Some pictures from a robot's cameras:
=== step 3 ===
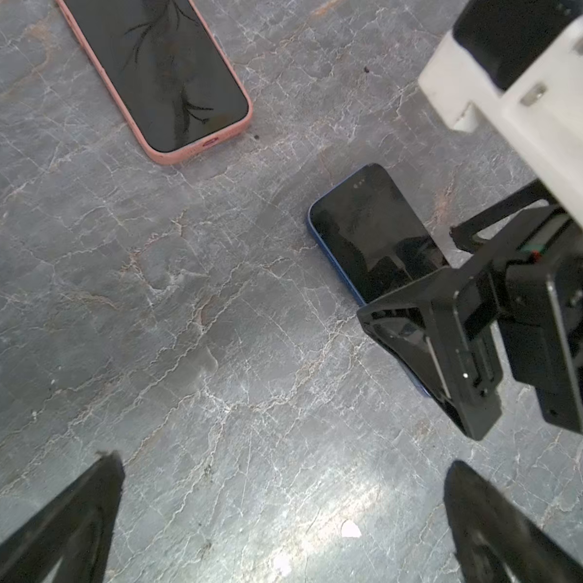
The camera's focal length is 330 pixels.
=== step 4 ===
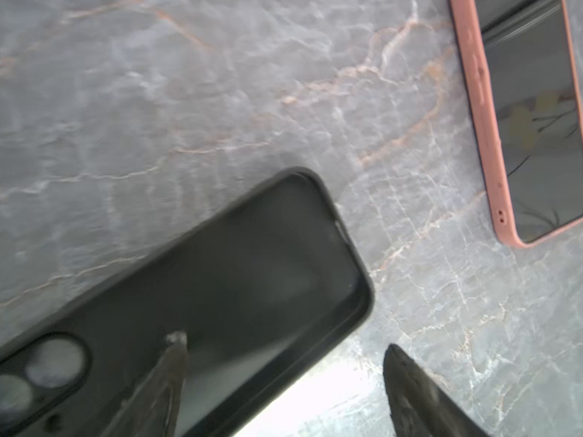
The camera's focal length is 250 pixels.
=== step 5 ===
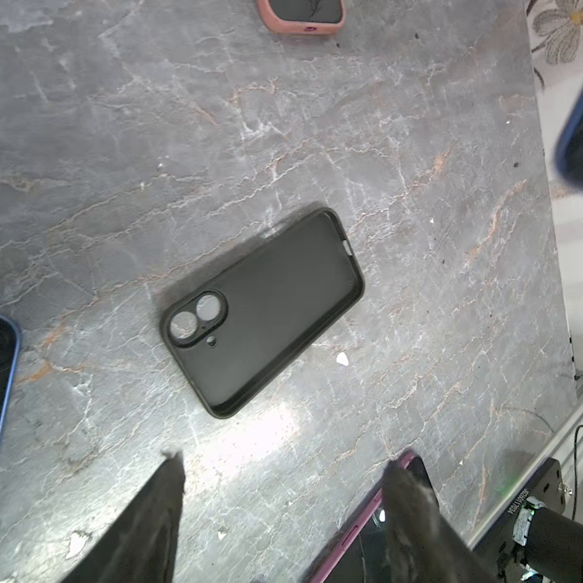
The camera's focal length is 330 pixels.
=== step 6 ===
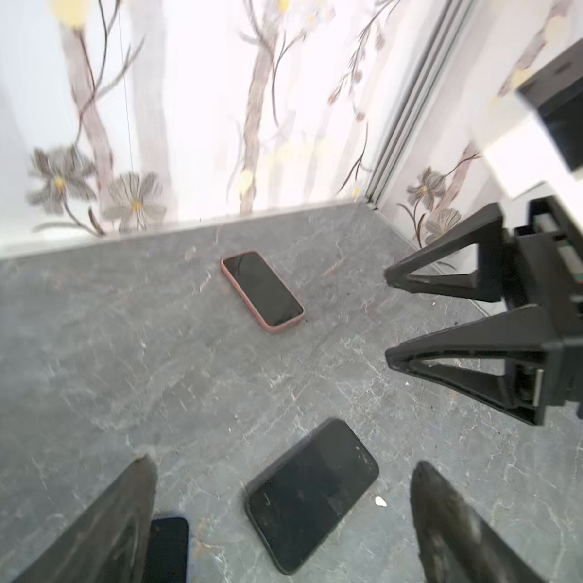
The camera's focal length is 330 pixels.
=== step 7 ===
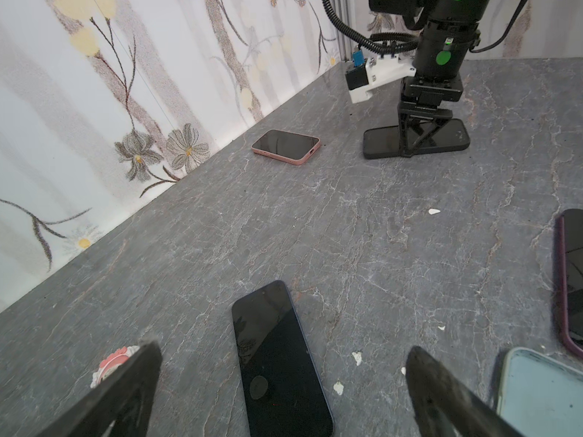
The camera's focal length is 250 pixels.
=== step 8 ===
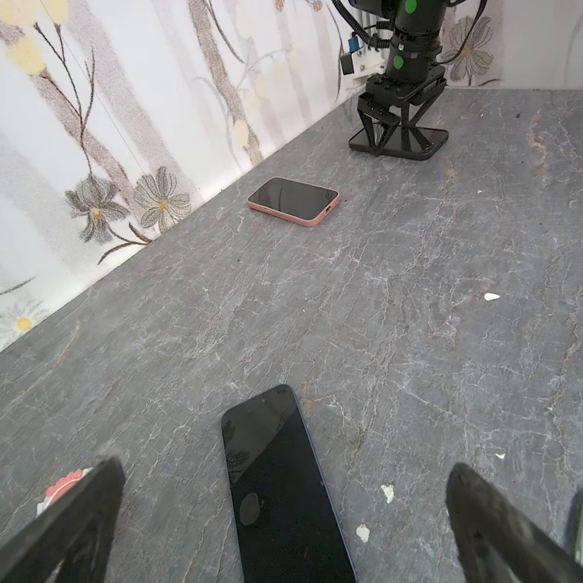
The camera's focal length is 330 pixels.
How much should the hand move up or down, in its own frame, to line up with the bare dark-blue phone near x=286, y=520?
0.151 m down
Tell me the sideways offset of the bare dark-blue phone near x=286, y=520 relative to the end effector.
0.004 m to the right
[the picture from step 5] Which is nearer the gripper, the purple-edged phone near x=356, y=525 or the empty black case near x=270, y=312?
The empty black case
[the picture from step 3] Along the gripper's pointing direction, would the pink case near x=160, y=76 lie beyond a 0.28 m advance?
Nope
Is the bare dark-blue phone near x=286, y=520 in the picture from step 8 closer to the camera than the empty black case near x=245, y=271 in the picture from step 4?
Nope
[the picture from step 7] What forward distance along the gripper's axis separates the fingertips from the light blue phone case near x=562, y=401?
0.035 m
